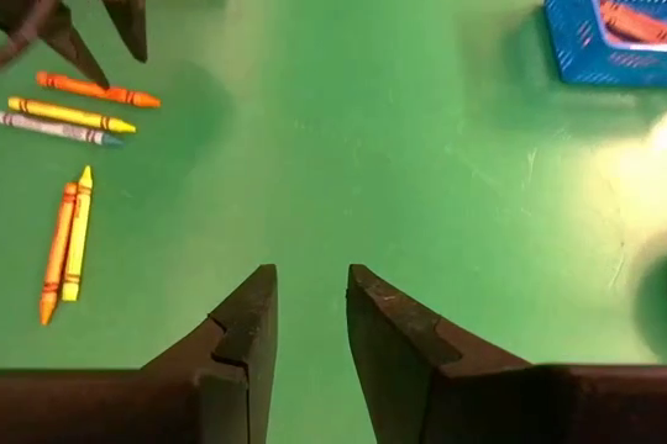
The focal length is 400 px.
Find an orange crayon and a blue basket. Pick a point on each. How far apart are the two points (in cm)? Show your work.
Orange crayon: pixel (50, 80), depth ≈ 29.7 cm
Blue basket: pixel (600, 62), depth ≈ 30.3 cm
Offset in the image plane ≈ 41.6 cm
Depth offset = 30.3 - 29.7 = 0.6 cm
Straight-line distance = √(offset in the image plane² + depth offset²) = √(41.6² + 0.6²) = 41.6 cm
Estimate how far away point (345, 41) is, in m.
0.335
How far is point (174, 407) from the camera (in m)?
0.034
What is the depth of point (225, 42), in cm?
32.6
